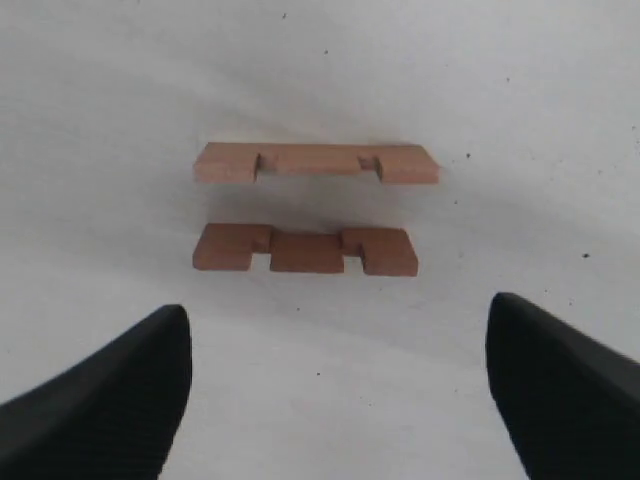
The camera sees the spot at (555, 429) at a depth of 4 inches.
Of the spot at (504, 324) and the spot at (446, 234), the one farther from the camera is the spot at (446, 234).
As for the spot at (93, 310) and the spot at (437, 451), the farther away is the spot at (437, 451).
The straight-line distance between the spot at (437, 451) and the spot at (555, 429) is 6 inches.
